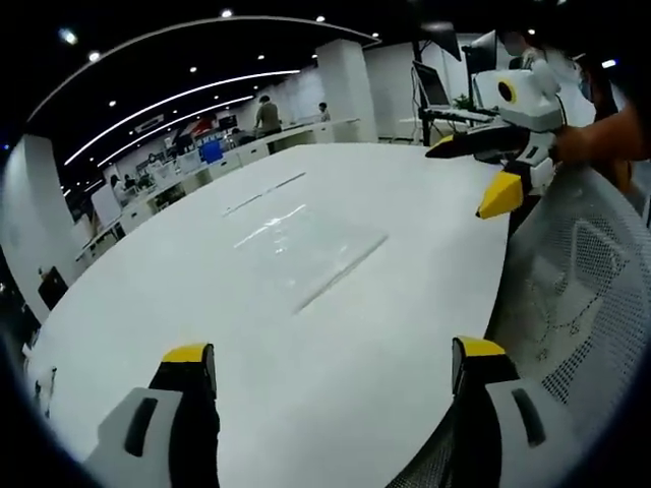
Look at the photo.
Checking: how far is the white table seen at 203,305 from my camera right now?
~26.0cm.
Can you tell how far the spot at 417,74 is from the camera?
~67.0cm.
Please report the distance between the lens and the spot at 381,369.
~15.9cm.
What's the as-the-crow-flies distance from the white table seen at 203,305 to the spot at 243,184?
~60.9cm.
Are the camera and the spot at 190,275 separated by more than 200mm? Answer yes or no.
Yes.
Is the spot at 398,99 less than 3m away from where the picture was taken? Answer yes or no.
No.
